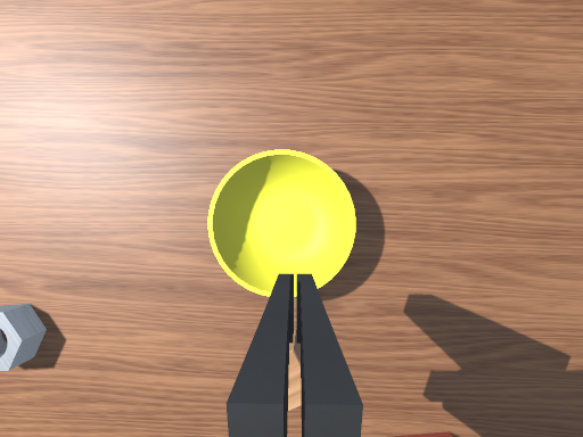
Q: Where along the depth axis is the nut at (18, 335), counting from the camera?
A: 214mm
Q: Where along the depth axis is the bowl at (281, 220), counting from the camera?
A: 219mm
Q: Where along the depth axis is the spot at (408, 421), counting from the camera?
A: 222mm
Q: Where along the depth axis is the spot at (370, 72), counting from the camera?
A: 217mm
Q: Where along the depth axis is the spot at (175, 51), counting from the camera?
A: 224mm
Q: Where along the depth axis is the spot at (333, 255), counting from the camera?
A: 204mm
